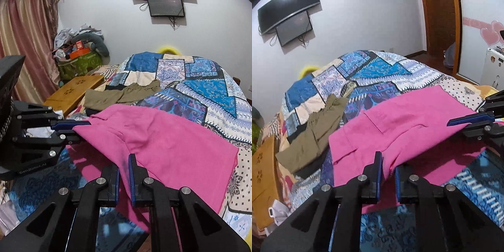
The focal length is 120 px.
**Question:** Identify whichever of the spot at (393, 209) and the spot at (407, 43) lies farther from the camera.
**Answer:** the spot at (407, 43)

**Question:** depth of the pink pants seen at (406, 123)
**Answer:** 8.4 inches

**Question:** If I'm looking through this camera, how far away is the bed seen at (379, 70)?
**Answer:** 18.7 inches

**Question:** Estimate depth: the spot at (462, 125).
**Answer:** 4.0 inches

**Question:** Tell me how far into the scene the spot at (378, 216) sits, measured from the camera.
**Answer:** 4.9 inches

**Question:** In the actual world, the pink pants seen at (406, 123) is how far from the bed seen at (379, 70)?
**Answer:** 14.0 inches

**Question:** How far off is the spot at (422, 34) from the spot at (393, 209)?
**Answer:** 103.7 inches

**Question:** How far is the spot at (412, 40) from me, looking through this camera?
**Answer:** 68.0 inches

